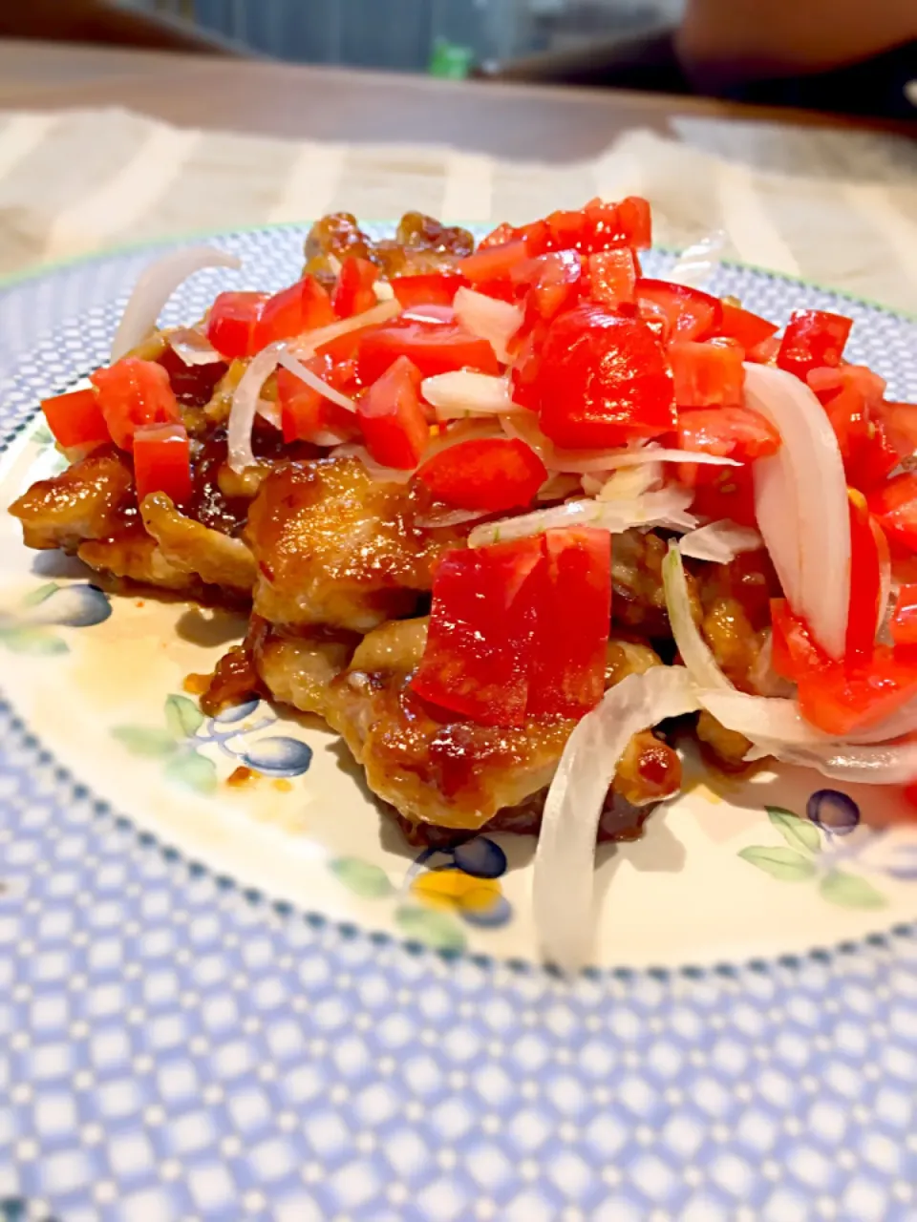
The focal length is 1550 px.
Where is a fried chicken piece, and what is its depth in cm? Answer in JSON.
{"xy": [459, 747], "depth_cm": 23.0}
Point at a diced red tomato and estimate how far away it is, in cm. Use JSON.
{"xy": [572, 623], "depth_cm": 23.8}
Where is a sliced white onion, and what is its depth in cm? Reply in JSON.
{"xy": [803, 502], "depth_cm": 24.6}
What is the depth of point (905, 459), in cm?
27.5
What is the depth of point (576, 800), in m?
0.227
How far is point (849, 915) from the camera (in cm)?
22.8
